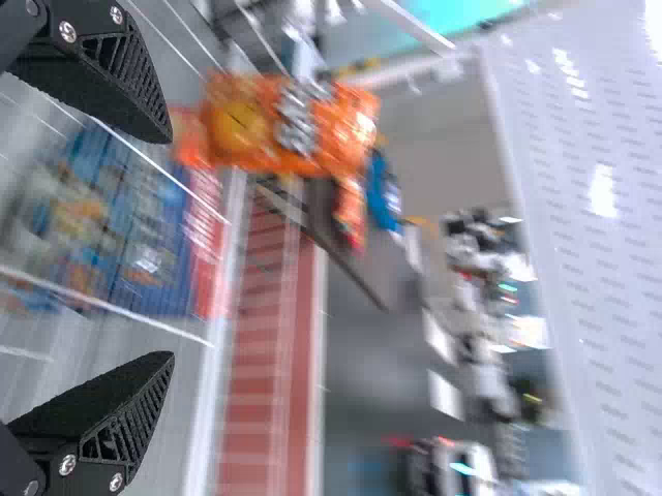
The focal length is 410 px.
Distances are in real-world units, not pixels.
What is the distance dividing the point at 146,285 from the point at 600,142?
48.4 centimetres

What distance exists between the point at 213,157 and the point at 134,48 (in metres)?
0.371

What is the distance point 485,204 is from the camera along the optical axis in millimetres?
2288

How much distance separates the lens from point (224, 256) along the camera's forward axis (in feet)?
1.671

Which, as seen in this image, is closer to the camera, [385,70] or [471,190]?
[385,70]

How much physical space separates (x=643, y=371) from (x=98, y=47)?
0.361 meters

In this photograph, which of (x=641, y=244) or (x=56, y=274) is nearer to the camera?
(x=641, y=244)

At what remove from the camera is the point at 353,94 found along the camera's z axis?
522mm

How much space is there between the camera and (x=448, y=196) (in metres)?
2.256

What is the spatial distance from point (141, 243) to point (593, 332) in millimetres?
451

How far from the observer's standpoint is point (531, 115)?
1.357ft

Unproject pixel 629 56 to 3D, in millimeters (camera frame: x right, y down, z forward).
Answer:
(290, -187, 398)

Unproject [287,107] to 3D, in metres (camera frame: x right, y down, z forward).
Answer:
(-0.057, -0.163, 0.480)

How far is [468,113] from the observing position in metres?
1.846

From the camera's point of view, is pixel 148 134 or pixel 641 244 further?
pixel 641 244

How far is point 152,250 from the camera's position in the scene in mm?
465

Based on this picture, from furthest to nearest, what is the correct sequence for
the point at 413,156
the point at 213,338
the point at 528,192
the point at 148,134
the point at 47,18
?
1. the point at 413,156
2. the point at 213,338
3. the point at 528,192
4. the point at 148,134
5. the point at 47,18

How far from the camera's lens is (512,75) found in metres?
0.444

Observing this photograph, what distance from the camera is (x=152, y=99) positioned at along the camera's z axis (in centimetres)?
13.4

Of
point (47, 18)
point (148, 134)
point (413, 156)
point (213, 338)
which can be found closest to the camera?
point (47, 18)

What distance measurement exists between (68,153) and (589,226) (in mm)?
563

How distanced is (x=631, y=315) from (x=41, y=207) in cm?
59.4

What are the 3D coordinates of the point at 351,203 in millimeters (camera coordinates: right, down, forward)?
(51, -140, 1346)
